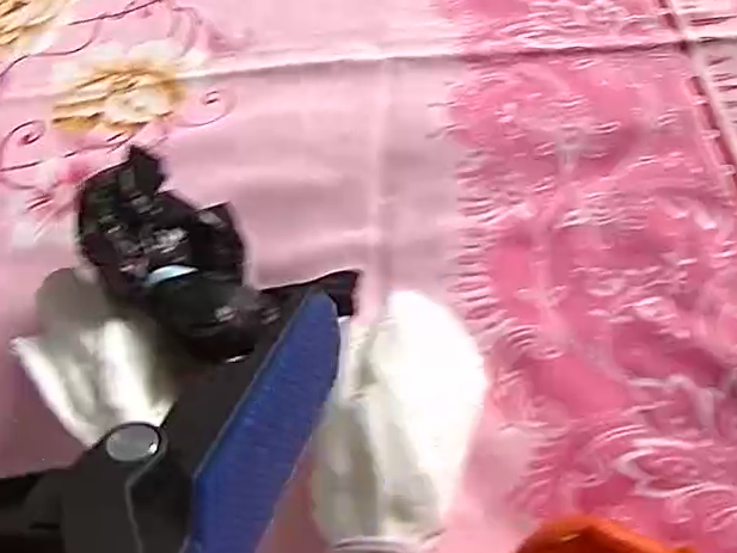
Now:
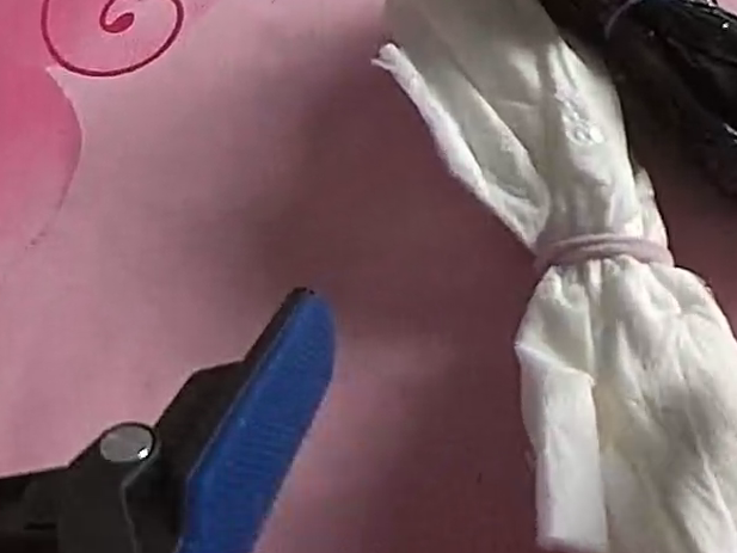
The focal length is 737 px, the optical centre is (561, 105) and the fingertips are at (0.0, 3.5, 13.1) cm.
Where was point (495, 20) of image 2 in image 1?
[76, 312]
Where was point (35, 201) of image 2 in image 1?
out of view
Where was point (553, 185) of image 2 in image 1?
[102, 413]
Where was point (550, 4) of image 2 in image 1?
[112, 292]
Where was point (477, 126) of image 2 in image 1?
[66, 381]
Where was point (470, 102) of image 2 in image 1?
[65, 366]
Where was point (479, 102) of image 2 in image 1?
[69, 365]
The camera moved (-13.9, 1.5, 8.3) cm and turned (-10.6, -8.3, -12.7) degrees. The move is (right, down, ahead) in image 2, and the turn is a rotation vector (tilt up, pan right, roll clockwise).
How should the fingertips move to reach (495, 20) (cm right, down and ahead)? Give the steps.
Match in image 1: (76, 312)
Lens distortion: too large to triangulate
Depth by eye ≈ 17.2 cm
Right of the camera = (x − centre x) × depth / focal length = (495 − 561) × 17.2 / 737 = -1.5 cm
Down from the camera = (y − centre y) × depth / focal length = (20 − 105) × 17.2 / 737 = -2.0 cm
Offset = (right, down, depth) − fingertips = (-1.5, -2.0, 17.2) − (0.0, 3.5, 13.1) = (-1.5, -5.5, 4.1) cm
Between the fingers? no
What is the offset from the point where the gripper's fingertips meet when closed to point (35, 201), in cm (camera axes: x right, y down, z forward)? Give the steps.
Match in image 1: out of view, so can't triangulate
Depth by eye ≈ 16.0 cm
Right of the camera ≈ -14.2 cm
Down from the camera ≈ 2.6 cm
Offset = (right, down, depth) − fingertips = (-14.2, 2.6, 16.0) − (0.0, 3.5, 13.1) = (-14.2, -0.9, 2.9) cm
Between the fingers? no
